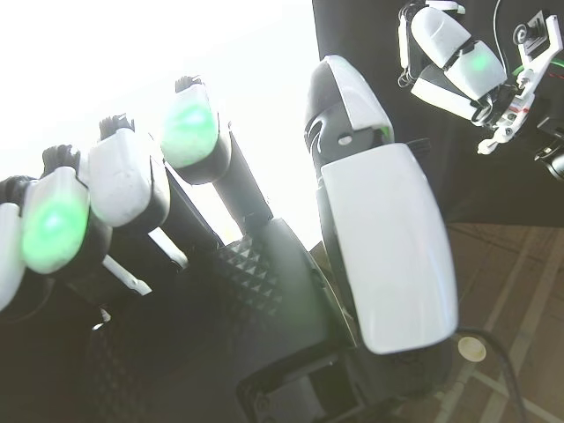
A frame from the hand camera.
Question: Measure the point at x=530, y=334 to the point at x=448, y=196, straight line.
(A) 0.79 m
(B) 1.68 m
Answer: B

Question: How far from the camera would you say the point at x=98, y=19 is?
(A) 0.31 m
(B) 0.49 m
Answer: A

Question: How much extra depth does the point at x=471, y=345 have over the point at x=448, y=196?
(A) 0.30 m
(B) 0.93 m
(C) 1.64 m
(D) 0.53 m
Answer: B

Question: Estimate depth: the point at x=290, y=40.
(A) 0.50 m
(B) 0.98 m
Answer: A

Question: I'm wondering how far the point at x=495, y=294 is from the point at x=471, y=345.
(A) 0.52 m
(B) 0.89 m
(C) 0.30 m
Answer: A

